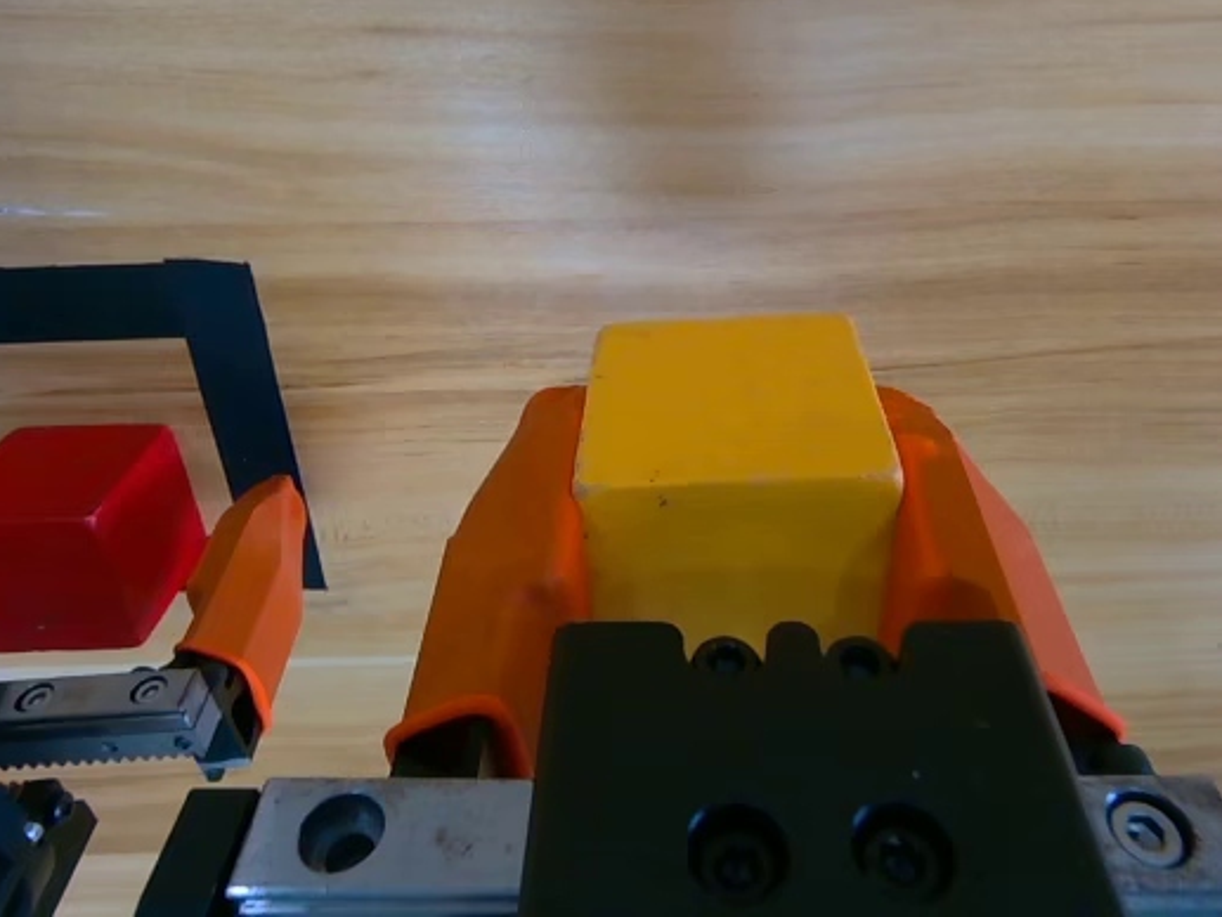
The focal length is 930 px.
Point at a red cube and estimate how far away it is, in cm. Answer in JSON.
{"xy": [69, 537], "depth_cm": 20.1}
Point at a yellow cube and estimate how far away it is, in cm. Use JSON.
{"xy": [738, 485], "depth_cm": 11.2}
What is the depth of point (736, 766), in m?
0.070
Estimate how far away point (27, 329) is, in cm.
22.3
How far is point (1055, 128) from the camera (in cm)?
21.2
